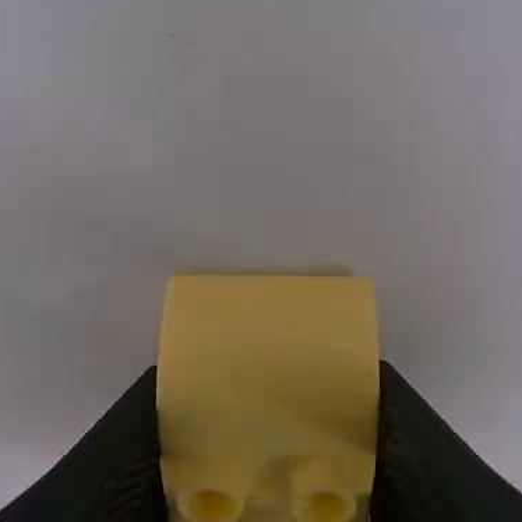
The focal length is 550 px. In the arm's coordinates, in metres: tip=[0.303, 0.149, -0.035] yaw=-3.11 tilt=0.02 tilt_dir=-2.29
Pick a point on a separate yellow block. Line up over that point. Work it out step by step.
Separate yellow block: at (267, 367)
Going straight down, the gripper lands at: (269, 394)
Offset right in the picture ≈ -0.001 m
Offset up in the picture ≈ 0.014 m
Picture right, in the arm's axes = (cos(yaw), sin(yaw)) = (cos(-3.11), sin(-3.11)) = (-1.000, -0.032)
Picture up, in the arm's axes = (-sin(yaw), cos(yaw)) = (0.032, -1.000)
Move = offset right * picture right + offset up * picture up = -0.001 * (-1.000, -0.032) + 0.014 * (0.032, -1.000) = (0.001, -0.014) m
Goal = tip + move = (0.303, 0.149) + (0.001, -0.014) = (0.304, 0.135) m
Length of the move = sqrt(0.001^2 + (-0.014)^2) = 0.014 m
Lined up to begin with (within 0.02 m)? 0.014 < 0.02, so yes
